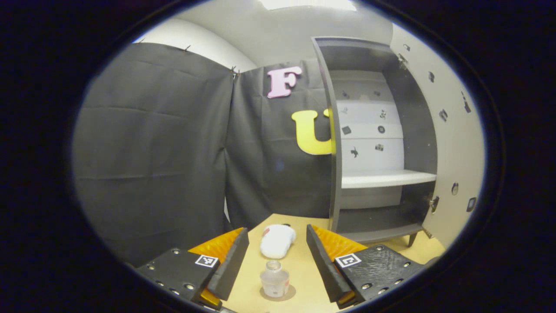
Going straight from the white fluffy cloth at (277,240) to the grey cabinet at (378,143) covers 65.8 cm.
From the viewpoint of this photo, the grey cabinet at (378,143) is 54.0 cm away.
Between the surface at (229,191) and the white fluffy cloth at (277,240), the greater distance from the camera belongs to the surface at (229,191).
